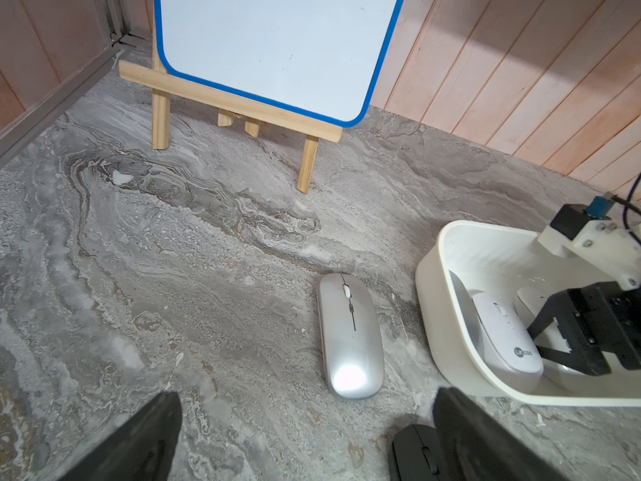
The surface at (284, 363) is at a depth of 9.2 in.
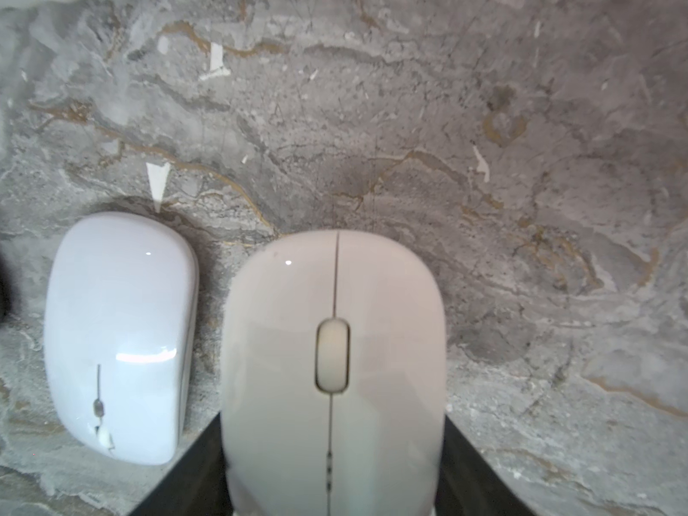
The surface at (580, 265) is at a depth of 4.5 in.
